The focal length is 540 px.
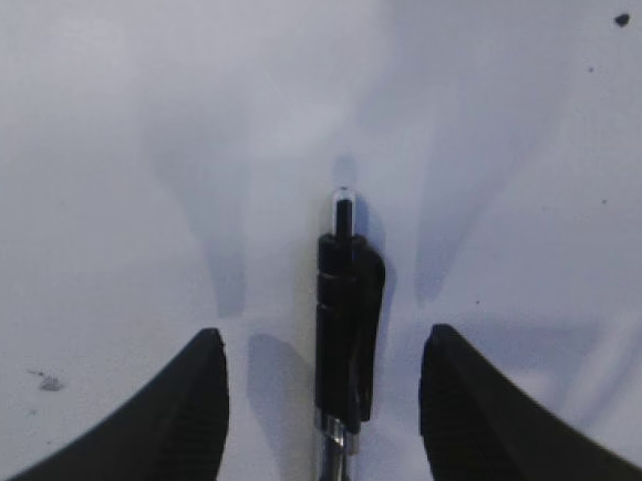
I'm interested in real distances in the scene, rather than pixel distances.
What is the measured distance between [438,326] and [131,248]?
0.073 m

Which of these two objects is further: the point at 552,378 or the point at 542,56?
the point at 552,378

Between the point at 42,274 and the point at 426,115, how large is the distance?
9.7 cm

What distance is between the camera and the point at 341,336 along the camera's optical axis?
0.127 meters

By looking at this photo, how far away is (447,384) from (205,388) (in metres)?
0.044

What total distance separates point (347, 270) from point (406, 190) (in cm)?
2.4

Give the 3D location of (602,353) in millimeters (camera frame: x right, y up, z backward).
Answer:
(73, -29, -141)

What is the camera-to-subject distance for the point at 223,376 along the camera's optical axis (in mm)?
111

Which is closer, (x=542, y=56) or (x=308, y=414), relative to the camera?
(x=542, y=56)

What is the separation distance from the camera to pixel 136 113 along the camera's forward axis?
12.1cm

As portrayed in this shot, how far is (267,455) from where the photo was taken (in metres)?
0.145

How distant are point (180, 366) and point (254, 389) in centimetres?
4.6

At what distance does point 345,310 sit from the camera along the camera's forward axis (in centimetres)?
12.5

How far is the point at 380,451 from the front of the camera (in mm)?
146

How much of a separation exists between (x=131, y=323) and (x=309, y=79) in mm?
73

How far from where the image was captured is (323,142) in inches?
4.89

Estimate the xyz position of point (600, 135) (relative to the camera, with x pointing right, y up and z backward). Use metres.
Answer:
(0.065, 0.024, -0.126)

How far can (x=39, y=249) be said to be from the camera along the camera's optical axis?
0.129m

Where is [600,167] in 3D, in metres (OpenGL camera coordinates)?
(0.066, 0.017, -0.128)

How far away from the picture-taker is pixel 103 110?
12.1 cm
